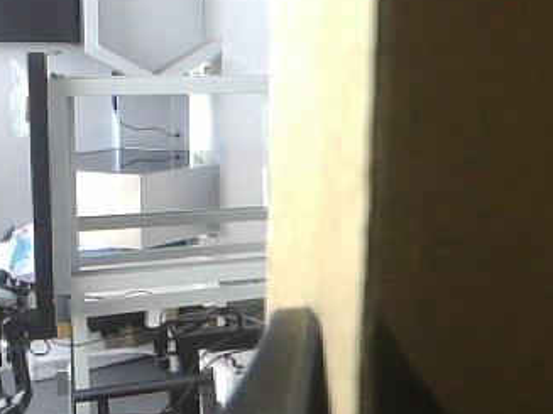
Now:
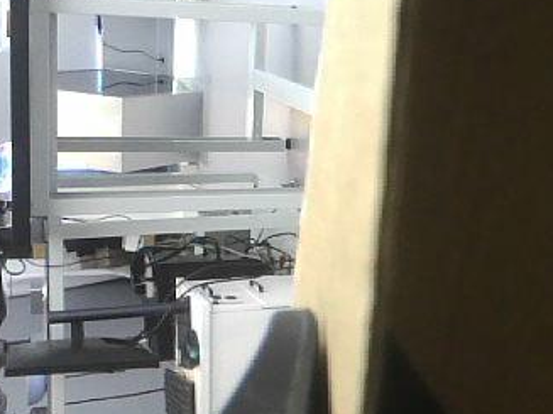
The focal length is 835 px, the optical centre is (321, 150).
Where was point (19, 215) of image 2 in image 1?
[43, 295]
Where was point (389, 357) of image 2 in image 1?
on the gripper
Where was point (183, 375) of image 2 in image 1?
out of view
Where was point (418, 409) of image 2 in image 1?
on the gripper
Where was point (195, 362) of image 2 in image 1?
out of view
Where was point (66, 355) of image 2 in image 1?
out of view
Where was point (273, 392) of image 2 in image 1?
on the gripper
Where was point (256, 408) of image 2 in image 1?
on the gripper
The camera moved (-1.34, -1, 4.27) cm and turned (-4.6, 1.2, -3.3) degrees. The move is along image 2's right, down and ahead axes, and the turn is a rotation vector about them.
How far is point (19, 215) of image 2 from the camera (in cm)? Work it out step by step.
Same point in image 1: (43, 295)
Lens distortion: small
With the camera's turn undone = (43, 295) rotated by (4.6, -1.2, 3.3) degrees = (20, 211)
Parallax in y = 211 - 215 = -4 px, too small to triangulate
Estimated depth ~ 247.7 cm
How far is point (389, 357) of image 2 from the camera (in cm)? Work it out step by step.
Same point in image 1: it moves with the camera, so can't triangulate
Estimated depth ~ 9.4 cm
